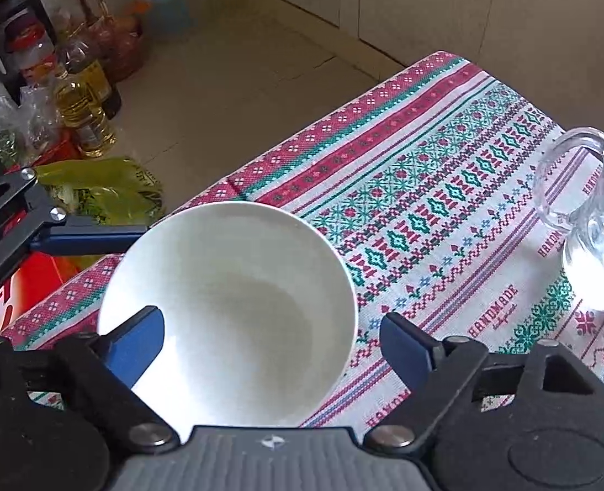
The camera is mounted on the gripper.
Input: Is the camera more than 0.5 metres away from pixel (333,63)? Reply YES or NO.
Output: YES
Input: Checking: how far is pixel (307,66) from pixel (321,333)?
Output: 1.159 metres
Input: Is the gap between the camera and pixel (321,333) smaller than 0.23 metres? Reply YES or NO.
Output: YES
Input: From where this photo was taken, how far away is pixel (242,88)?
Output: 1.143 metres
